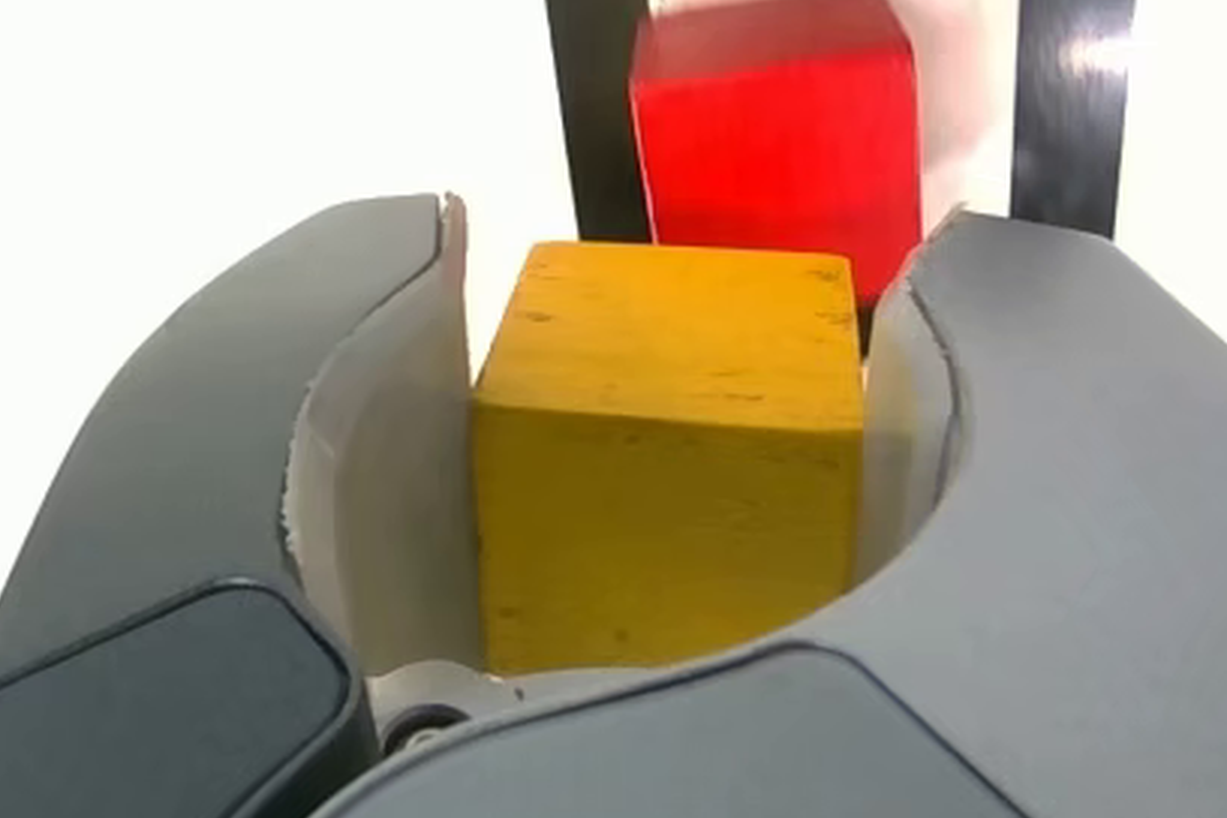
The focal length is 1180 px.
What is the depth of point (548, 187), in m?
0.228
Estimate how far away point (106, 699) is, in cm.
6.8
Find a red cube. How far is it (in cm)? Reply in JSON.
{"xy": [777, 136], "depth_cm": 17.4}
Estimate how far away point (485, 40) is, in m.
0.216
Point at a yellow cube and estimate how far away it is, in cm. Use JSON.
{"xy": [669, 449], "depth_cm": 11.5}
